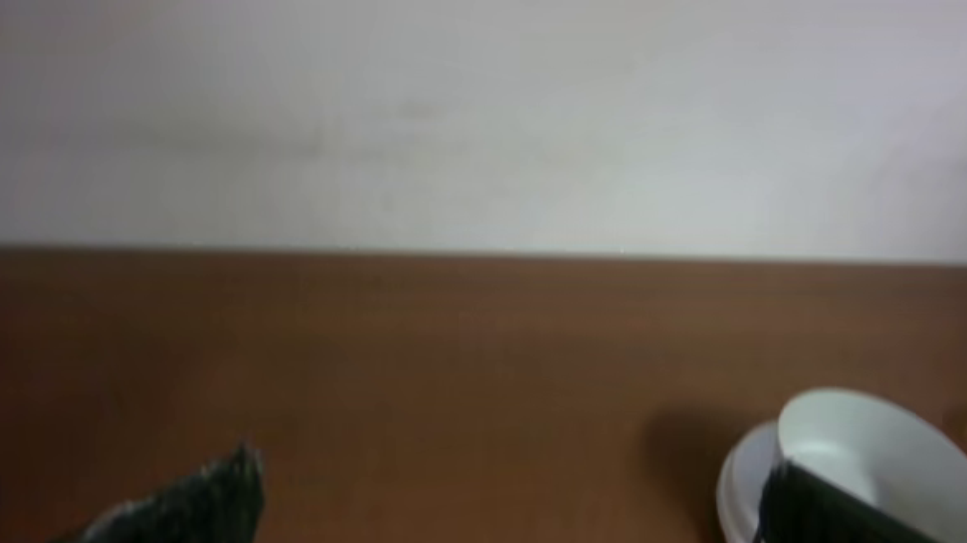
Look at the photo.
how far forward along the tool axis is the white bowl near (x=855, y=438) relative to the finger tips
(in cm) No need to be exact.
about 23 centimeters
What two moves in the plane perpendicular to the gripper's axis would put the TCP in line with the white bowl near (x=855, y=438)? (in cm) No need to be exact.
right by 24 centimeters / down by 19 centimeters
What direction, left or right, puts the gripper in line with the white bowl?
right
